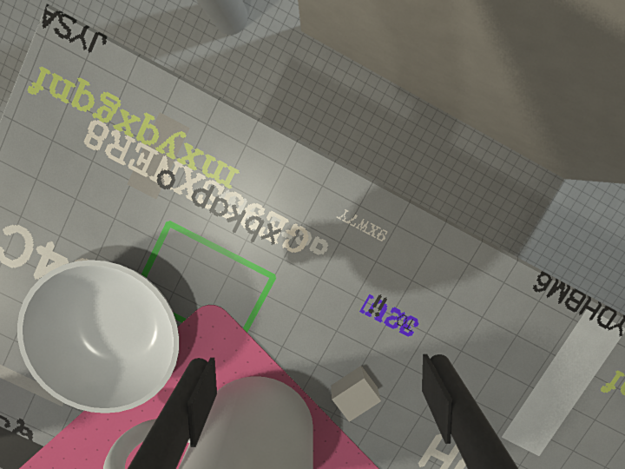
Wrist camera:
Roughly how far is pixel (140, 178) from the block at pixel (355, 393) in the actual scene, in m? Round it.
Best guess: 0.18 m.
If I'm looking through this camera, how far away is the bowl at pixel (98, 336), in m? Round it.
0.27 m from the camera.
Estimate the camera's range to the block at pixel (355, 393). Measure in m. Round it.
0.26 m, roughly.
What's the camera-distance offset of pixel (516, 199) beyond pixel (61, 349), in m? Round it.
It's 0.94 m deeper.
How far back from the lens is pixel (444, 155), in m? Round it.
Depth: 1.18 m.
